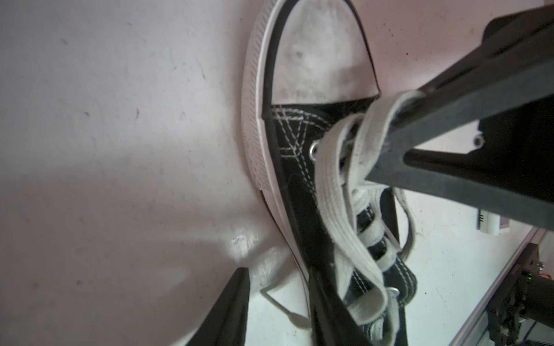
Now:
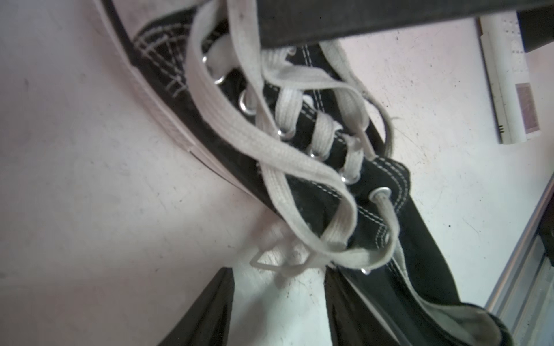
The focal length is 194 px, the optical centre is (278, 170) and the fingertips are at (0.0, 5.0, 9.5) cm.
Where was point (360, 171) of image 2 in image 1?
[387, 270]
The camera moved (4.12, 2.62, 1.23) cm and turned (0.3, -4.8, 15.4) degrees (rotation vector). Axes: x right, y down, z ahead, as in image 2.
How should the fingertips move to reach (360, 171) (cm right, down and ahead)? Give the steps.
In image 1: (387, 270)
Lens distortion: small
Corrected for the turn = (387, 270) rotated by (-0.3, 4.8, -15.4) degrees = (434, 240)
Parallax in x = 434 − 360 = 74 px
Pixels from centre = 434 − 278 = 156 px
Depth = (focal length × move right − pixels from centre × move ahead) / parallax = (194 × 4.12 − 156 × 1.23) / 74 = (799.28 − 191.88) / 74 = 607.4 / 74 = 8.2 cm
Right of the camera = (x − centre x) × depth / focal length = (360 − 278) × 8.2 / 194 = 3.5 cm
Down from the camera = (y − centre y) × depth / focal length = (171 − 170) × 8.2 / 194 = 0.0 cm
From the fingertips = (right, down, depth) − fingertips = (3.5, 0.0, 8.2) − (0.0, 5.0, 9.5) = (3.5, -5.0, -1.3) cm
Between the fingers? no
